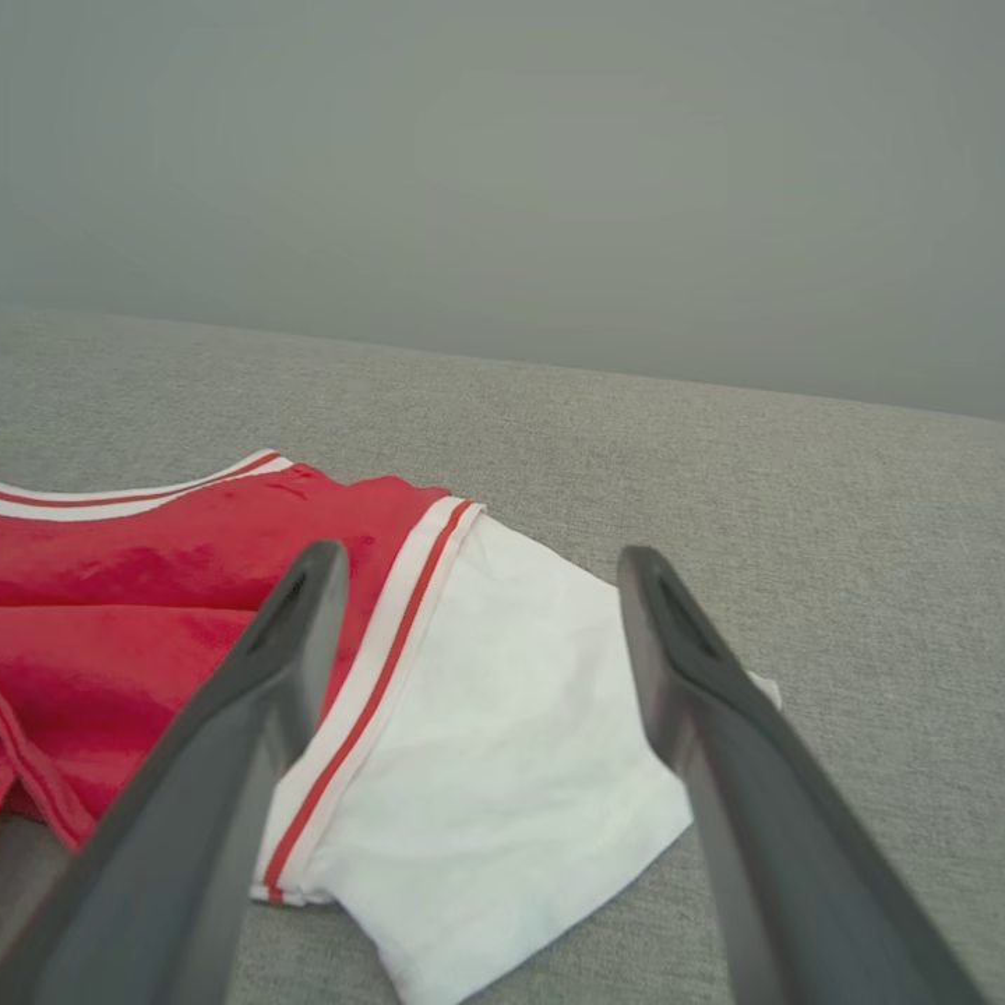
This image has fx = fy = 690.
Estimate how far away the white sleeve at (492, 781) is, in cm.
17.9
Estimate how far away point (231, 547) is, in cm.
22.3
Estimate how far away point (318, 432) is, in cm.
31.9
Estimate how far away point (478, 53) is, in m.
0.47
